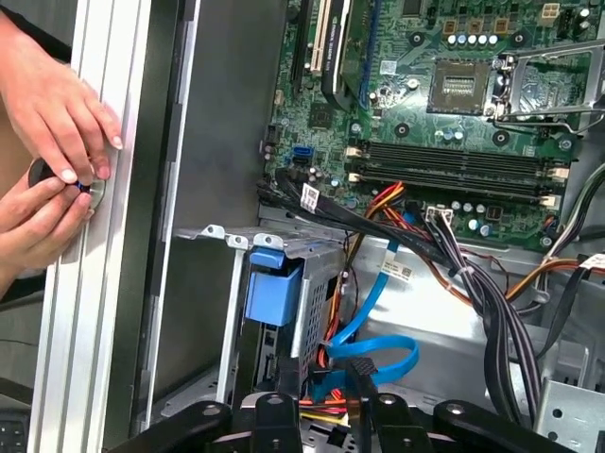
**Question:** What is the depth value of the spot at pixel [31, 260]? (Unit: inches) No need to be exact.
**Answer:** The spot at pixel [31, 260] sits about 17 inches away.

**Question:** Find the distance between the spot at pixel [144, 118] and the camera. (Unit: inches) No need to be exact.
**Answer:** Roughly 8 inches.

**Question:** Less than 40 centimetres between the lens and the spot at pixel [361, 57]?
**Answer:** yes

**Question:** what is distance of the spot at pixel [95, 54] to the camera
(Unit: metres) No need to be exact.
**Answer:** That's 0.45 metres.

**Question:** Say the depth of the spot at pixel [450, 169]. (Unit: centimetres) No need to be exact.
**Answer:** Looks like 29 centimetres.

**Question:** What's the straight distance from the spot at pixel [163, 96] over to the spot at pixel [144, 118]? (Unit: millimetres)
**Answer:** approx 16 millimetres

